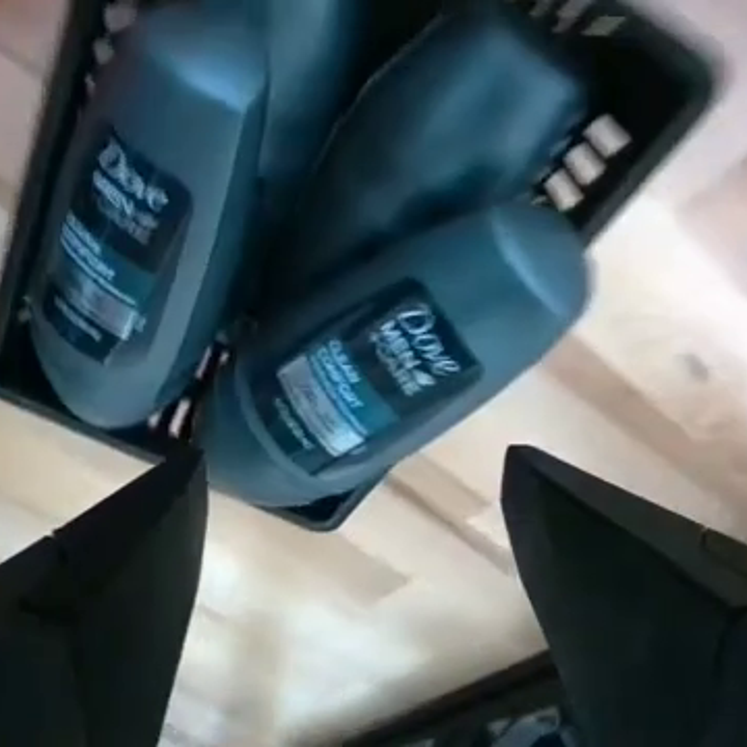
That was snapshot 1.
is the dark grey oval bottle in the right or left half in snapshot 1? Left.
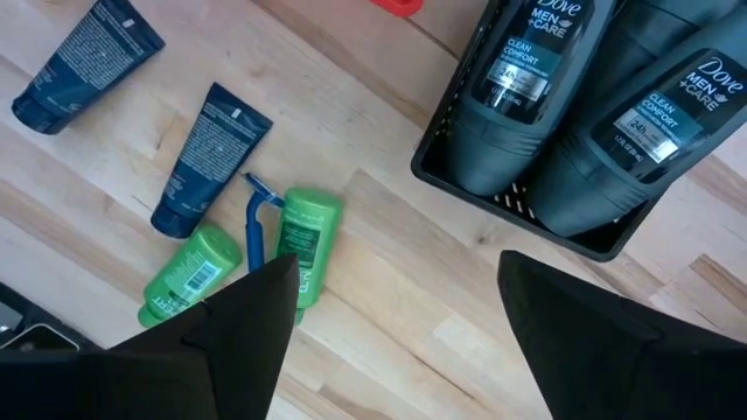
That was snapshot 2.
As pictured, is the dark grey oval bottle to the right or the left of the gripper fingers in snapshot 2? Right.
